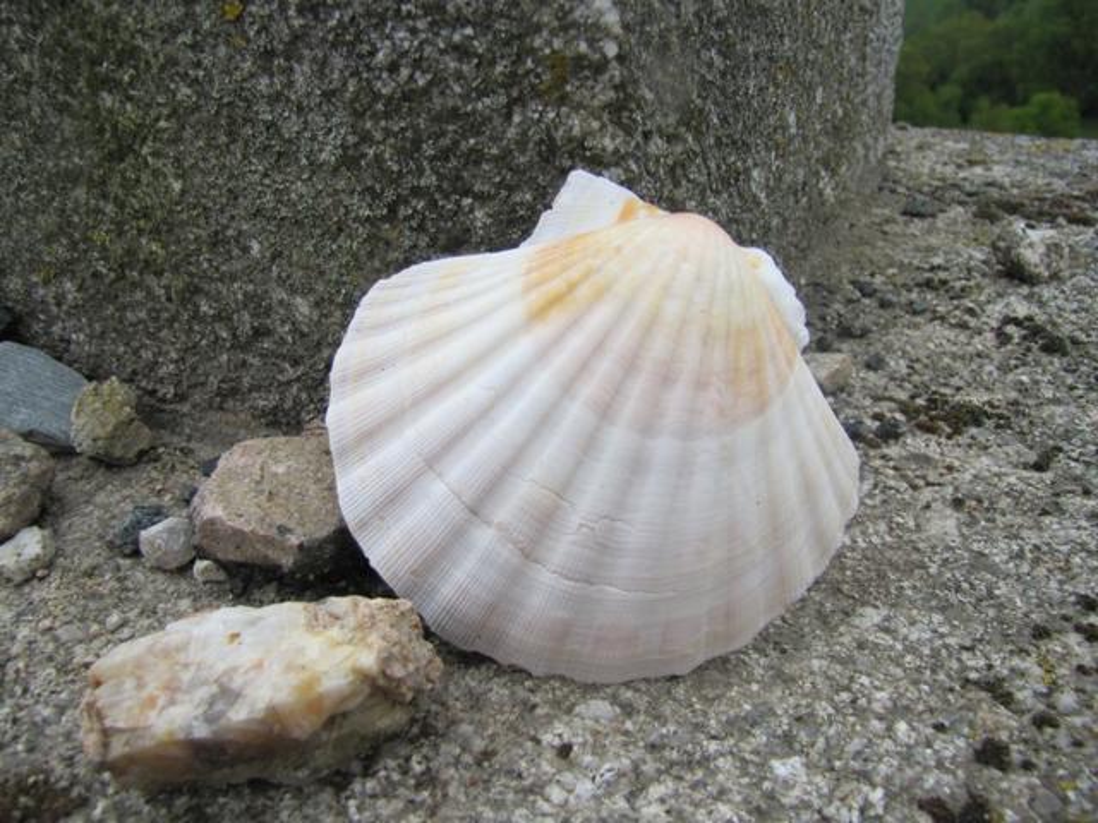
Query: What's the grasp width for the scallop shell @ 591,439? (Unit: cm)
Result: Maybe 11 centimeters.
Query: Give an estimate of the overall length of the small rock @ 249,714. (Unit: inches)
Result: I'd put the small rock @ 249,714 at 3 inches.
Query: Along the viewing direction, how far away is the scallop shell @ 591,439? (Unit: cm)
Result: I'd estimate 32 centimeters.
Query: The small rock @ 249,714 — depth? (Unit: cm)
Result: 28 centimeters from the camera.
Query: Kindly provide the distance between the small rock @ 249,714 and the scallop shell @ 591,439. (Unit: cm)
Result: roughly 9 centimeters
